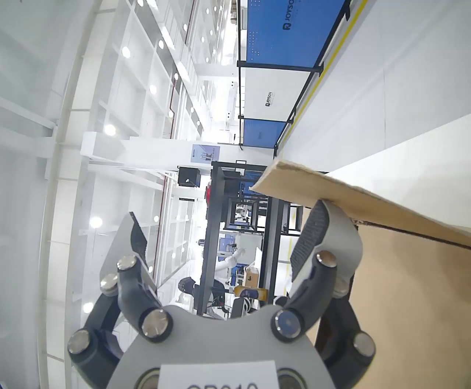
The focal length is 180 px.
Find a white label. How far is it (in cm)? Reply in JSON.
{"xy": [247, 374], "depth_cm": 4.5}
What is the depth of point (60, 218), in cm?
317.0
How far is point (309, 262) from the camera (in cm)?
7.6
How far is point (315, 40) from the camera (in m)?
1.946
